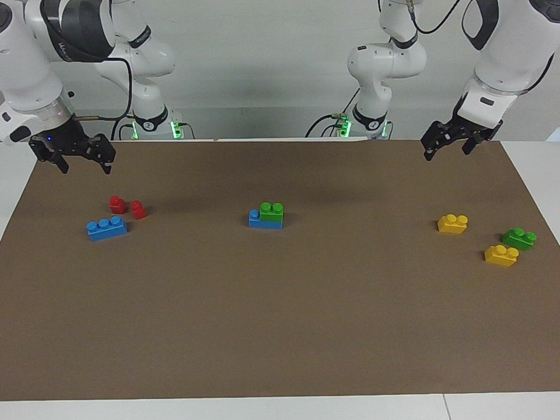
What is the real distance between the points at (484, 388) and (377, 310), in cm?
27.2
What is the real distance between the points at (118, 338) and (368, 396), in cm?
59.0
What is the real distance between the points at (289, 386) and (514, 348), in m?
0.55
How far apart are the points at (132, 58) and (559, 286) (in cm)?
136.5
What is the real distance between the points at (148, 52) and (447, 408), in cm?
120.6
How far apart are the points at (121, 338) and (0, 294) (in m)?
0.34
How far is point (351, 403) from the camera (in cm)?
77.6
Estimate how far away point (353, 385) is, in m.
0.80
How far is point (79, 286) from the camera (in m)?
0.92
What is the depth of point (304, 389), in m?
0.79
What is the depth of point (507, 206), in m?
1.10
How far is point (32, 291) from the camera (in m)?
0.91
